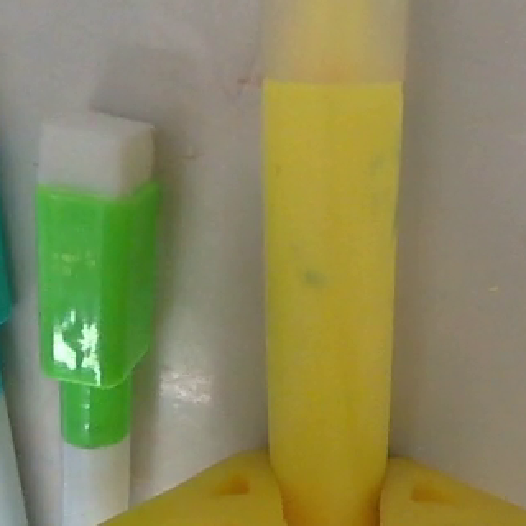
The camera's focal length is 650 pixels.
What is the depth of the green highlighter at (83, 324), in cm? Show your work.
Physical span ≈ 1.3 cm
Edges: (40, 324), (152, 324)
Span in pixels = 152 - 40 = 112 px
Distance = focal length · physical span / span in pixels = 650 · 1.3 / 112 = 7.5 cm
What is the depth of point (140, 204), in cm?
7.2
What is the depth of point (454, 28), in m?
0.071
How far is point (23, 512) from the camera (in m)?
0.097
